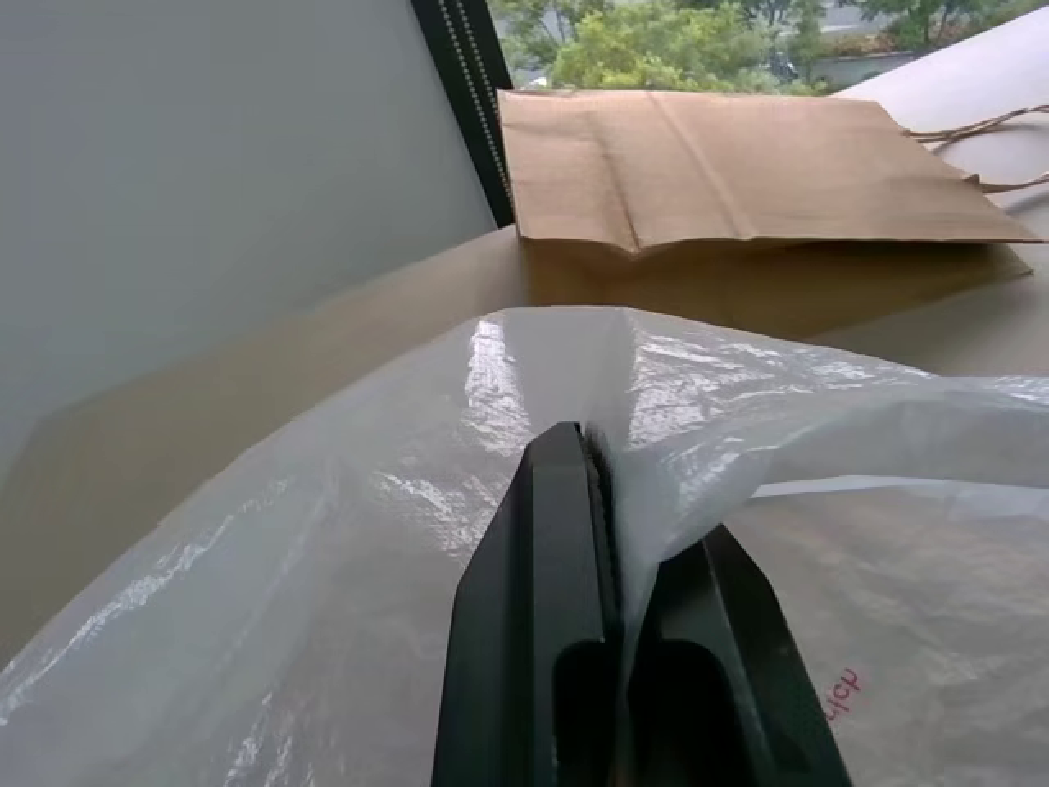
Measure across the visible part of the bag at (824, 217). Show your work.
True size ≈ 26.9 cm
Endpoints: (515, 207), (1017, 224)
Apparent size = √((1017 - 515)² + (224 - 207)²) = 502 px
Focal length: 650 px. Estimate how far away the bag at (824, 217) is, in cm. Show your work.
Depth = focal length · true size / apparent size = 650 · 26.9 / 502 = 34.8 cm
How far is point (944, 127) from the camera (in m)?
0.46
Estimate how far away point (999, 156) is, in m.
0.42
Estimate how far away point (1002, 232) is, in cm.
33.5
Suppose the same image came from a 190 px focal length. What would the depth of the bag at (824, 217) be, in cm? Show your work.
Depth = focal length · true size / apparent size = 190 · 26.9 / 502 = 10.2 cm
